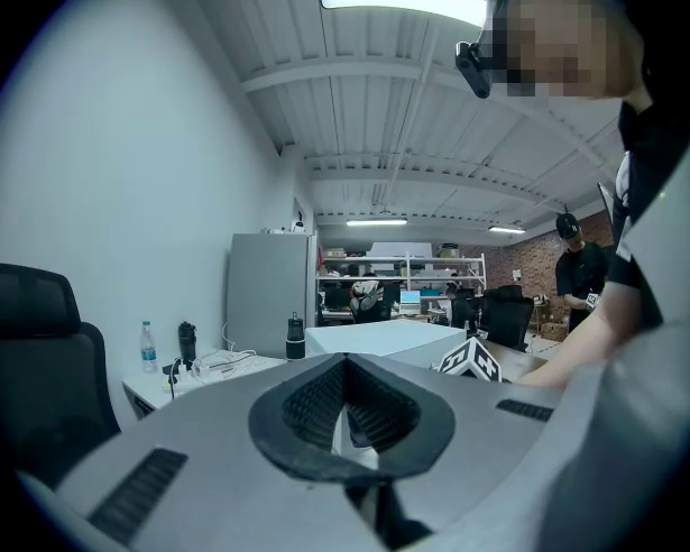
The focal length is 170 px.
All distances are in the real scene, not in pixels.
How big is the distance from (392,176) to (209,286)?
8.168ft

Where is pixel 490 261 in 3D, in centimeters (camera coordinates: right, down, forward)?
(416.2, -38.0, 397.0)

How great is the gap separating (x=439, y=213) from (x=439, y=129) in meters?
2.379

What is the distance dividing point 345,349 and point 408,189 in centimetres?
309.3

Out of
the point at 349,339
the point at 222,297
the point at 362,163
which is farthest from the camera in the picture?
the point at 362,163

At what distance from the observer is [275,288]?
96.1 centimetres

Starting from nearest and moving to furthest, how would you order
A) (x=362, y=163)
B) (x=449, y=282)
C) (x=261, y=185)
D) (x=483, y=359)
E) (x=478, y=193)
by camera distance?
1. (x=483, y=359)
2. (x=261, y=185)
3. (x=362, y=163)
4. (x=478, y=193)
5. (x=449, y=282)

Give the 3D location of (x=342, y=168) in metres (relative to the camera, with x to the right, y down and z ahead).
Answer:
(-0.030, -1.575, 2.236)

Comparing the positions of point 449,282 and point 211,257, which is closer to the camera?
point 211,257

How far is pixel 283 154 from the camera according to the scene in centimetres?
170.7

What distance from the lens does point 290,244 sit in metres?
0.995

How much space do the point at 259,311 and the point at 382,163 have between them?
2.401m

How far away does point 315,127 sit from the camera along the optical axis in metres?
1.513

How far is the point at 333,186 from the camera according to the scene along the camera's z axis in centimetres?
272.8

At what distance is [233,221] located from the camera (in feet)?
3.545

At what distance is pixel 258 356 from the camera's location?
876mm

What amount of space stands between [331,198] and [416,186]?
1.584 meters

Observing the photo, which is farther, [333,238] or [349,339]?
[333,238]

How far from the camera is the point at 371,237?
13.223ft

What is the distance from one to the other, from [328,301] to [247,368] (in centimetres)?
263.0

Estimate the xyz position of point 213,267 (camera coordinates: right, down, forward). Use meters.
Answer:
(-0.824, -0.050, 0.906)

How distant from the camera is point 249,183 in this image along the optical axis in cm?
120.8

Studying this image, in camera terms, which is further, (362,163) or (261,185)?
(362,163)
